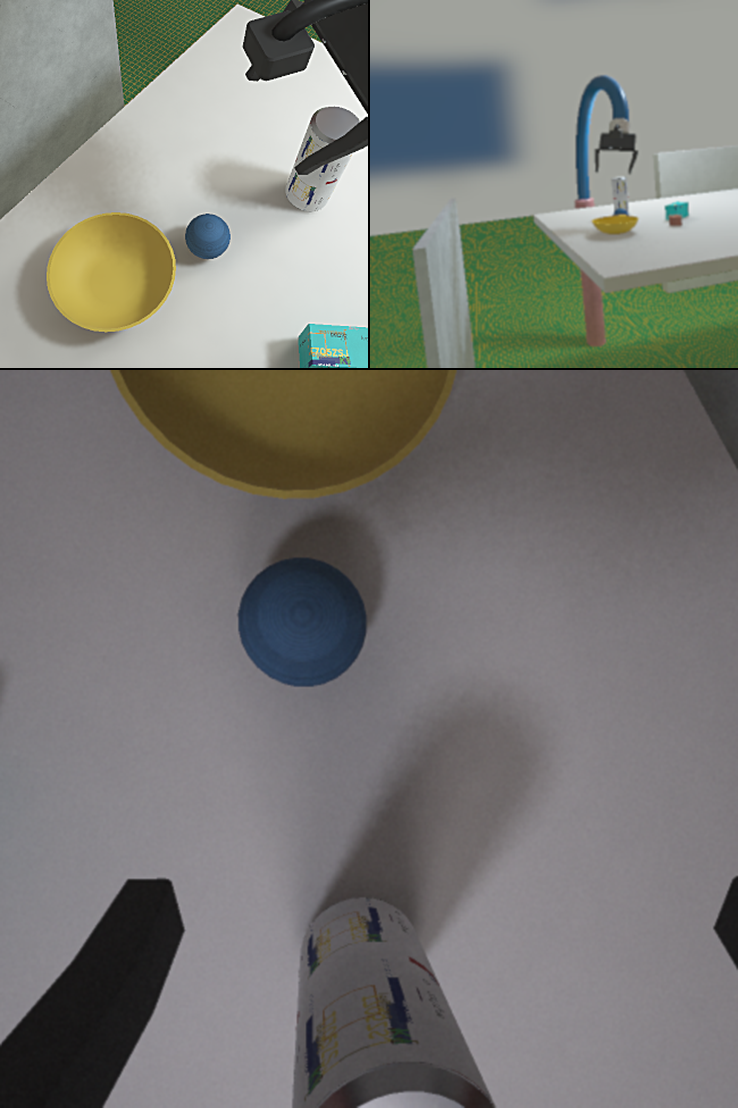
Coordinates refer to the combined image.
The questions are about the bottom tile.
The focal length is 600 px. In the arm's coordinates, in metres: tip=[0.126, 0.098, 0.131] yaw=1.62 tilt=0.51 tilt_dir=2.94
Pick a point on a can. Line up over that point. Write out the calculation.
Can: pixel (375, 1018)
Where the gripper would land: (370, 790)
Gap right in the image: about -0.009 m
Gap up in the image: about -0.048 m
Image right, in the arm's axes = (cos(yaw), sin(yaw)) = (cos(1.62), sin(1.62)) = (-0.049, 0.999)
Image up, in the arm's axes = (-sin(yaw), cos(yaw)) = (-0.999, -0.049)
Move = gap right * image right + gap up * image up = -0.009 * (-0.049, 0.999) + (-0.048) * (-0.999, -0.049) = (0.048, -0.007) m
Goal = tip + move = (0.126, 0.098) + (0.048, -0.007) = (0.174, 0.091) m
Length of the move = sqrt(0.048^2 + (-0.007)^2) = 0.049 m
Already lined up (within 0.02 m)? 0.049 >= 0.02, so no
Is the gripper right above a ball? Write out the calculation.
Ball: pixel (302, 622)
Where the gripper would land: (370, 790)
Gap right in the image: about -0.028 m
Gap up in the image: about 0.066 m
Image right, in the arm's axes = (cos(yaw), sin(yaw)) = (cos(1.62), sin(1.62)) = (-0.049, 0.999)
Image up, in the arm's axes = (-sin(yaw), cos(yaw)) = (-0.999, -0.049)
Move = gap right * image right + gap up * image up = -0.028 * (-0.049, 0.999) + 0.066 * (-0.999, -0.049) = (-0.065, -0.031) m
Goal = tip + move = (0.126, 0.098) + (-0.065, -0.031) = (0.061, 0.067) m
Length of the move = sqrt((-0.065)^2 + (-0.031)^2) = 0.072 m
Lined up (within 0.02 m)? 0.072 >= 0.02, so no
